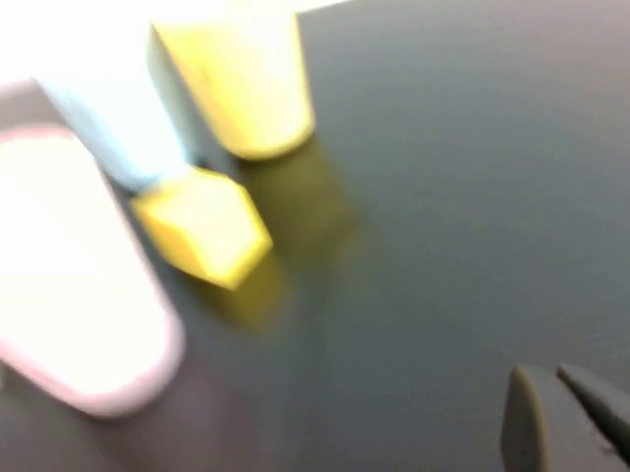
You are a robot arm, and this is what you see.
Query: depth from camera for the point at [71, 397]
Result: Around 238 millimeters.
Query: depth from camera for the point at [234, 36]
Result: Around 305 millimeters.
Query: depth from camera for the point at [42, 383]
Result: Around 231 millimeters.
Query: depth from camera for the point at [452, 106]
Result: Around 352 millimeters.
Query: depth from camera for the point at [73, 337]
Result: Around 212 millimeters.
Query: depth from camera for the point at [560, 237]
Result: Around 248 millimeters.
